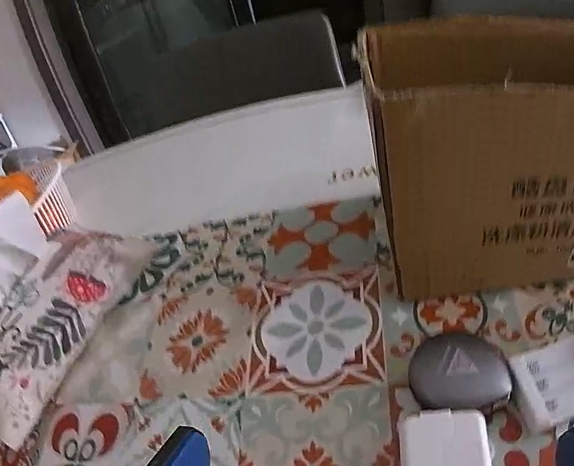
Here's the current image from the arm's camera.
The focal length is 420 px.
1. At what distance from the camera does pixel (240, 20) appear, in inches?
about 56.4 inches
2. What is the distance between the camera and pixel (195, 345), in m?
about 0.310 meters
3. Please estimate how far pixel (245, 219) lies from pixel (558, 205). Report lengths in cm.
about 28.5 centimeters
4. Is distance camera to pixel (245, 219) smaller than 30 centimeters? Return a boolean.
false
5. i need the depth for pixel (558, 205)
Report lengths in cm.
about 21.3 centimeters
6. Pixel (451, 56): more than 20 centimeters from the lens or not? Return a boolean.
true
